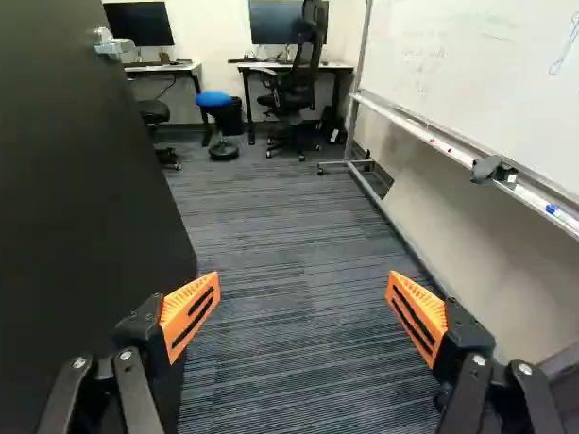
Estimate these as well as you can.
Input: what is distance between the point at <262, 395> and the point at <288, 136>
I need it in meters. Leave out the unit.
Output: 2.638
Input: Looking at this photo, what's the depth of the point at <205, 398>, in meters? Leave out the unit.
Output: 0.791
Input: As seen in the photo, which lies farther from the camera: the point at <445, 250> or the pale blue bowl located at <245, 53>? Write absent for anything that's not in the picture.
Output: absent
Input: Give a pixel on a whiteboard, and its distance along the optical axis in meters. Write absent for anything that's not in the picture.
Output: <486, 76>, 0.746 meters
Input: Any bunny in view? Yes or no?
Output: No
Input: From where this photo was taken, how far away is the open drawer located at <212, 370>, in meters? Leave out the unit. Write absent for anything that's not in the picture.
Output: absent
